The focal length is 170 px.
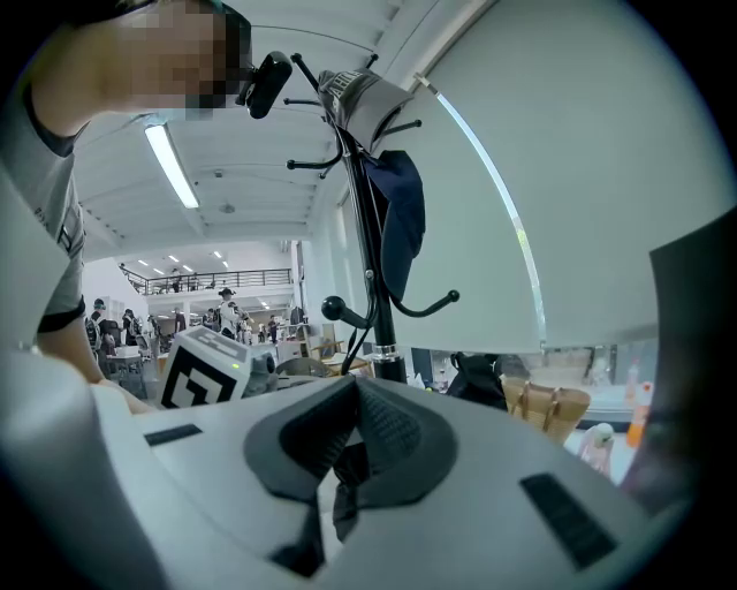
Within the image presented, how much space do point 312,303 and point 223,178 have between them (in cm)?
235.5

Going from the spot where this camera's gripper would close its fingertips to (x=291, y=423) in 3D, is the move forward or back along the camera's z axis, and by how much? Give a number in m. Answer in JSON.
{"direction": "back", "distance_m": 0.049}

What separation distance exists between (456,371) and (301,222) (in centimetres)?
320.6

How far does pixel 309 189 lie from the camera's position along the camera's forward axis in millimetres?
2196

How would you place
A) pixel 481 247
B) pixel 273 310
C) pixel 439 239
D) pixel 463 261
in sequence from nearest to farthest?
pixel 481 247 < pixel 463 261 < pixel 439 239 < pixel 273 310

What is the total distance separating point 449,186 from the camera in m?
0.807

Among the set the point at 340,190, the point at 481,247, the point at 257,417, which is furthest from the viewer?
the point at 340,190

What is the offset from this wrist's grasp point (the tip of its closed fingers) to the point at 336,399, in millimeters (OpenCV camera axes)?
(-6, 3, -22)

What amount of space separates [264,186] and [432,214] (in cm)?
219.5

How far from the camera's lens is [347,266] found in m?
2.110

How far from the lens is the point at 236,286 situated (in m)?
3.301

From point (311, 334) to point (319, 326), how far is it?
36.3 centimetres

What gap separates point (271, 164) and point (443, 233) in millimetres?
2055

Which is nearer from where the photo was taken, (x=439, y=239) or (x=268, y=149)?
(x=439, y=239)

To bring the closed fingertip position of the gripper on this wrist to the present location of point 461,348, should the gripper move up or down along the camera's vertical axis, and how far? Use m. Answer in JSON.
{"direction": "down", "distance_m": 0.245}

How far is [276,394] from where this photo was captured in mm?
76

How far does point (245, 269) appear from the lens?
337.5 centimetres

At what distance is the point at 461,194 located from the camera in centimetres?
75.8

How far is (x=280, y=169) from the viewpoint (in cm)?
174.1

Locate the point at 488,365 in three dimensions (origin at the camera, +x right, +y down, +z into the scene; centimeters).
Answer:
(61.3, 34.5, 69.6)

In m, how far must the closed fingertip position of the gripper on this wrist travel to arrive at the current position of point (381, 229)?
0.218

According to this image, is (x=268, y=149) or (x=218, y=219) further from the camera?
(x=218, y=219)

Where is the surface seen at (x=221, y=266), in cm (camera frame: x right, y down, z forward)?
(-310.8, -61.7, 323.9)

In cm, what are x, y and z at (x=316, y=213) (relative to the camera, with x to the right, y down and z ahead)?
(-71.1, -126.0, 253.0)

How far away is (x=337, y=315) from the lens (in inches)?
5.60

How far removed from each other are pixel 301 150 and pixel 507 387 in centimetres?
257.3

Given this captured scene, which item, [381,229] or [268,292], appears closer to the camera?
[381,229]
